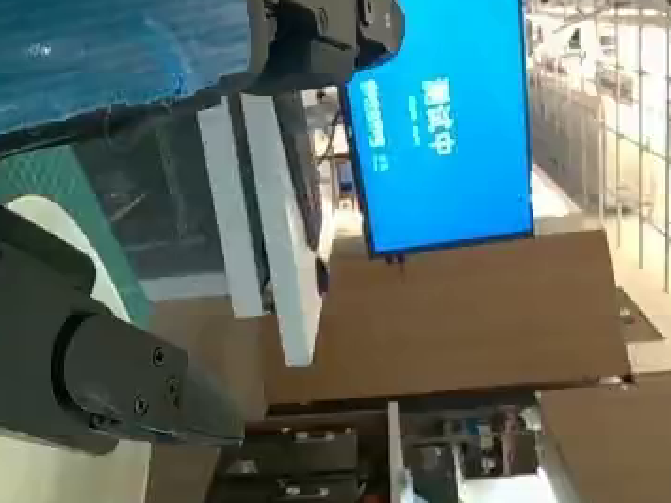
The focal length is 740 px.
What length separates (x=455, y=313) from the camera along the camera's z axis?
3446 mm

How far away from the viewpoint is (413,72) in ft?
4.313

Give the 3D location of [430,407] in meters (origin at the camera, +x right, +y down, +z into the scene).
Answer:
(0.421, 0.702, 3.354)

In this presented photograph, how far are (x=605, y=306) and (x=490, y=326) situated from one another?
1.692 feet

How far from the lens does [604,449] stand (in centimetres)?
267.0

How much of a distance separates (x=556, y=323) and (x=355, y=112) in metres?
2.316

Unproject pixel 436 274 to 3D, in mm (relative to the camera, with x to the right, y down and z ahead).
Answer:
(471, 108, 3558)

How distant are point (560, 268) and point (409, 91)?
239.3 cm

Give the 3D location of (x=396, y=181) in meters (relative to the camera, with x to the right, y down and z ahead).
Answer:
(0.113, -0.131, 1.415)

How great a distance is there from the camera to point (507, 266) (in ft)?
11.620

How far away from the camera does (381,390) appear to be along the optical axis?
330.1 cm

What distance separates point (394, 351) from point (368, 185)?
2059mm

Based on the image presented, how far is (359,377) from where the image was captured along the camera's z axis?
10.975 ft

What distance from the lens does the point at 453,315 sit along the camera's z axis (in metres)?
3.447

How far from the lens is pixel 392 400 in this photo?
10.838 feet

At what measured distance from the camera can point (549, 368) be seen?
3.292 meters

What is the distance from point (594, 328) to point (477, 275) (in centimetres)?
55.7
